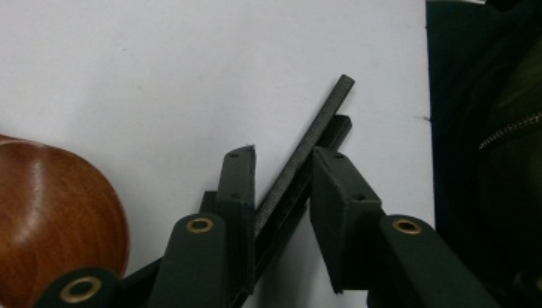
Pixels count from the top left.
what is distance of pixel (530, 117) to the camera
Answer: 165 millimetres.
For this image, is the camera closer to pixel (172, 9) or not, when compared with pixel (453, 93)?
Answer: Yes.
How far does pixel (353, 69) lie from the point of view of this shot?
Answer: 142 millimetres.
Looking at this photo, what's the depth of pixel (182, 210)?
Answer: 111 millimetres.
how far apart pixel (353, 69) and pixel (263, 157)
Answer: 58 millimetres.
